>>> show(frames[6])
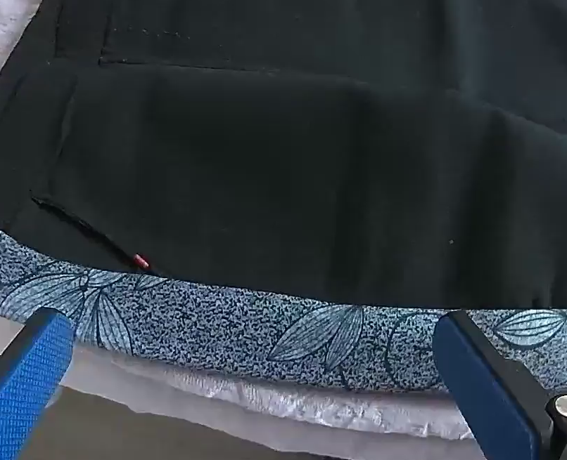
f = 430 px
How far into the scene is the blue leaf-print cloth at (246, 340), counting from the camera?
20.6 centimetres.
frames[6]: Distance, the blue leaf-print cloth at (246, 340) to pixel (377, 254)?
7.7 centimetres.
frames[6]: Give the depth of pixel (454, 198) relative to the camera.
21.7 centimetres.
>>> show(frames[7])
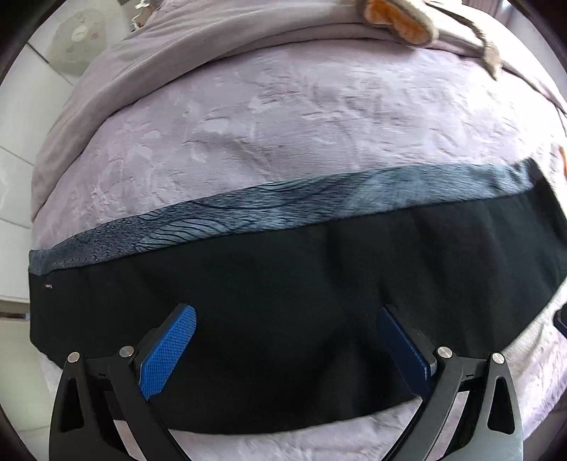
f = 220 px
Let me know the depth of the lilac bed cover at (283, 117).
17.2 centimetres.
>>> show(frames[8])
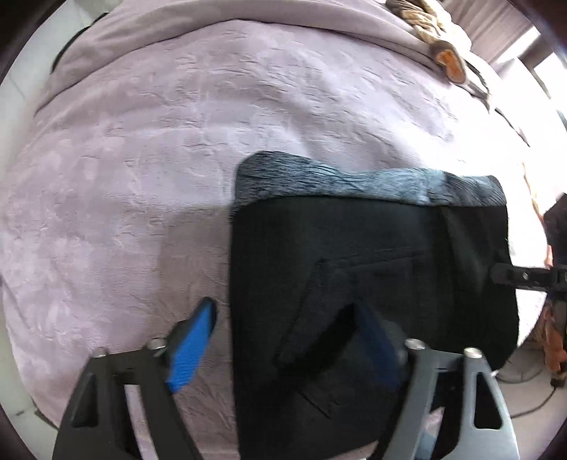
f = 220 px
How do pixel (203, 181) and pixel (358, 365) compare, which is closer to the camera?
Pixel (358, 365).
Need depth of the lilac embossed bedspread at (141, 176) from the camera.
15.3 centimetres.
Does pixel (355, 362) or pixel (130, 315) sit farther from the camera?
Pixel (130, 315).
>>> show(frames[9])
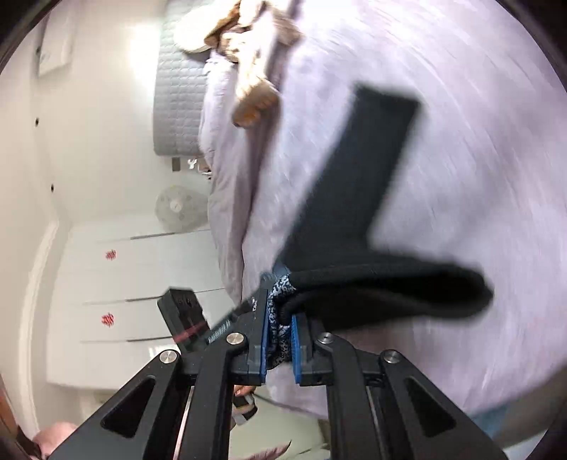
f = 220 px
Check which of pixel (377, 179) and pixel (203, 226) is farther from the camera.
Pixel (203, 226).
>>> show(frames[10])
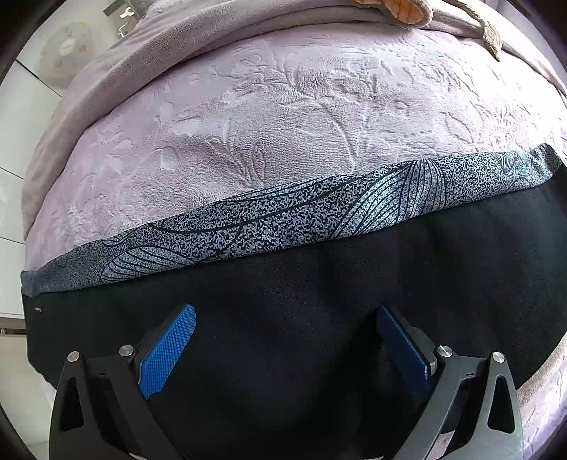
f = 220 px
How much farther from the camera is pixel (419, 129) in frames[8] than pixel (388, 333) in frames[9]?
3.5 centimetres.
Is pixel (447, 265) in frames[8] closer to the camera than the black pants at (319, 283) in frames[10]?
No.
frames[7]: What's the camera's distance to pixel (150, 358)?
6.4 centimetres.
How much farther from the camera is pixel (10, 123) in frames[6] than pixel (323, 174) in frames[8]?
9.5 centimetres.
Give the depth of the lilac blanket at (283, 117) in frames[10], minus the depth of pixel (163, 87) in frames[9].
-101.8 centimetres.
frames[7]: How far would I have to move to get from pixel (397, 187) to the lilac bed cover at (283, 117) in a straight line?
11.4 centimetres.
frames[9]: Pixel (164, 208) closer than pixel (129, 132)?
No.
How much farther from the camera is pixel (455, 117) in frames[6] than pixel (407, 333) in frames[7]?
13.9 centimetres.
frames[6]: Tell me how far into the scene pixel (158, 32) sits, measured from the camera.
24.2 centimetres.
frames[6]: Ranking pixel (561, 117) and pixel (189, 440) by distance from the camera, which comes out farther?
Pixel (189, 440).
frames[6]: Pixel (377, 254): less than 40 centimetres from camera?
Yes.
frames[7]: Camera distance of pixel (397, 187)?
14.8 centimetres.
